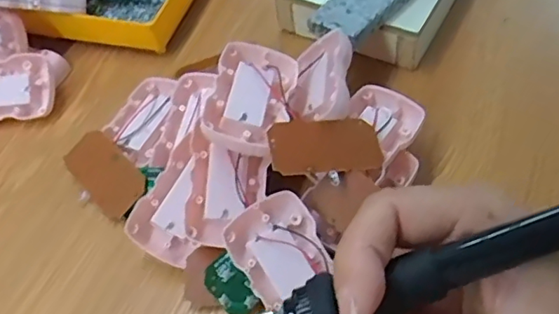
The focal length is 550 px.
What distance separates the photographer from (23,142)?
46.6 centimetres

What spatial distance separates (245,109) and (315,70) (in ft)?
0.257

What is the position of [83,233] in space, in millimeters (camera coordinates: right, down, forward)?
(-139, 54, 407)

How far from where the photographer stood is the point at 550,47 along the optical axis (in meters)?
0.466

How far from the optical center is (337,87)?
377 millimetres

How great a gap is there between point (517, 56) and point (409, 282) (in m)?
0.364

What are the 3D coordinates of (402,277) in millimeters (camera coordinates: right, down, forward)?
(38, 38, 171)

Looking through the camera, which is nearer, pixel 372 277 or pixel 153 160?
pixel 372 277

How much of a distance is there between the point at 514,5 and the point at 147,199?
377 millimetres

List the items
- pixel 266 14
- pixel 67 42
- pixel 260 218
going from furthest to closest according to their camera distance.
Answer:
pixel 266 14, pixel 67 42, pixel 260 218

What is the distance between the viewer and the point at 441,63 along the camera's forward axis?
0.469 meters

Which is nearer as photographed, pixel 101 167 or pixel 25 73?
pixel 101 167

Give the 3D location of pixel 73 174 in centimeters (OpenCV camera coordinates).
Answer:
(-15.3, 1.3, 42.7)

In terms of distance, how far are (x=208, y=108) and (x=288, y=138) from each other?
0.055 metres

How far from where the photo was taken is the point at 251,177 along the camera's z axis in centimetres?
37.8

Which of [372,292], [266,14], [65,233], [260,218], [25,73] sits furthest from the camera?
[266,14]

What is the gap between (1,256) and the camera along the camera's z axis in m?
0.405

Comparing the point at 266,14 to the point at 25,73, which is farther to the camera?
the point at 266,14

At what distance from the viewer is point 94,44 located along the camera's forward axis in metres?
0.525

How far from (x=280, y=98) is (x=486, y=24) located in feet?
0.784

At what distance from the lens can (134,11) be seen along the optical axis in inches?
20.70

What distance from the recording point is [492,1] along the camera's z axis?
51.0 cm

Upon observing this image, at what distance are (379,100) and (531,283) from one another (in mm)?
241
